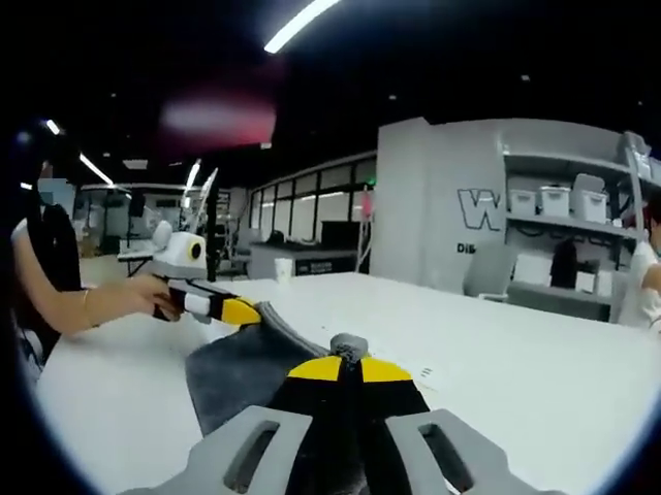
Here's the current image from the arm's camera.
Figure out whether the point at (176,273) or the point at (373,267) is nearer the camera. Pretty sure it's the point at (176,273).
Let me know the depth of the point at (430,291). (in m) The depth is 0.86 m.
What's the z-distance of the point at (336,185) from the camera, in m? Depth: 4.24 m.
